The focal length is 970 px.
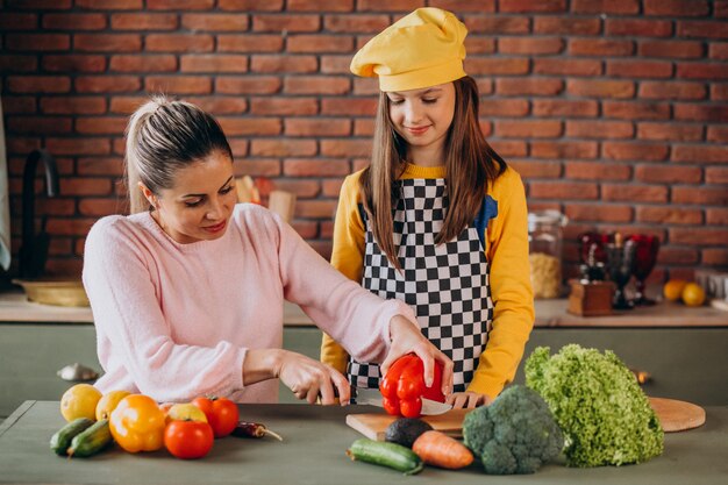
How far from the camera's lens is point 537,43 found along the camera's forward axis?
3.68m

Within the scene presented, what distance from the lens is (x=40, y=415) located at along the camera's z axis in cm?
187

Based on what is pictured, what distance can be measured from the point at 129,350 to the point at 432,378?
59 cm

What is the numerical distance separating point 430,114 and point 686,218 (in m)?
1.87

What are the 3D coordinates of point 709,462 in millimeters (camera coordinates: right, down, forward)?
(580, 368, 1625)

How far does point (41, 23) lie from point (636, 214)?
240 centimetres

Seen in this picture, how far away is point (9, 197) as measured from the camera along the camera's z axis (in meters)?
3.76

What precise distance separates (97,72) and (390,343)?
2211mm

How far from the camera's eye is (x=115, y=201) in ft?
12.4

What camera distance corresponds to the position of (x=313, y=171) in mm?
3754

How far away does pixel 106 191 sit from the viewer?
3779 millimetres

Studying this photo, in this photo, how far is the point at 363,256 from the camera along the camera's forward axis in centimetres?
246

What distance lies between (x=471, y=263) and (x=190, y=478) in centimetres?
106

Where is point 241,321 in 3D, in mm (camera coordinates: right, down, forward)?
(-264, 170, 2086)

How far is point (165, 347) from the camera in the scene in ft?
6.07

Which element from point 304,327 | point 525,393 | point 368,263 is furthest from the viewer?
point 304,327

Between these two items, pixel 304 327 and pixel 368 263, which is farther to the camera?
pixel 304 327

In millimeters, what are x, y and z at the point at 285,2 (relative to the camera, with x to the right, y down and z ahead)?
(-299, -912, 3689)

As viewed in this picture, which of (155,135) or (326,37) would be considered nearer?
(155,135)

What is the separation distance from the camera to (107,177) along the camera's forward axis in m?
3.78

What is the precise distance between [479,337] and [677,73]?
182 cm

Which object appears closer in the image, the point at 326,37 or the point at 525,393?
the point at 525,393

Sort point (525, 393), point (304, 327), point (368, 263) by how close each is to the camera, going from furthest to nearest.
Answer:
1. point (304, 327)
2. point (368, 263)
3. point (525, 393)
